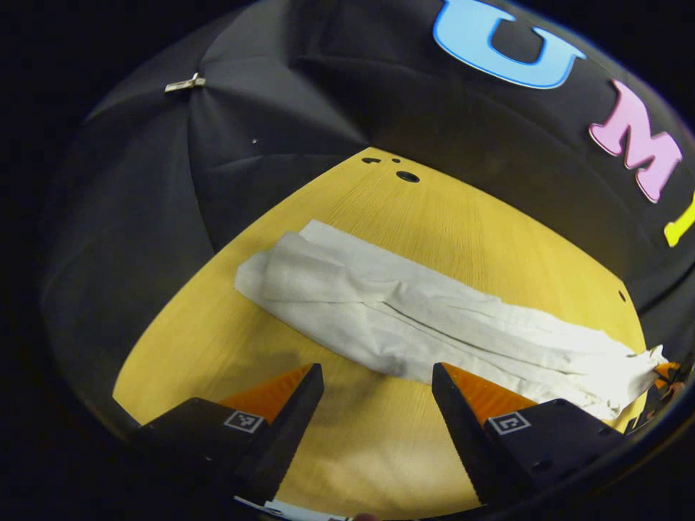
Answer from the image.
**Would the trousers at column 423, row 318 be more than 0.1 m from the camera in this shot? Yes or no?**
yes

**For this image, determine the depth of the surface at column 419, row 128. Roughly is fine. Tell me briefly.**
Somewhere near 0.39 m.

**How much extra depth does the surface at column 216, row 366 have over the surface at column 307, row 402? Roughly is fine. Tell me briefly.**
Roughly 0.04 m.

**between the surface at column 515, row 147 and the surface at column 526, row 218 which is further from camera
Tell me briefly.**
That would be the surface at column 526, row 218.

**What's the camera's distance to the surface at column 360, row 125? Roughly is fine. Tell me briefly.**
I'd say 0.43 m.

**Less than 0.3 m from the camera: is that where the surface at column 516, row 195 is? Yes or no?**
no

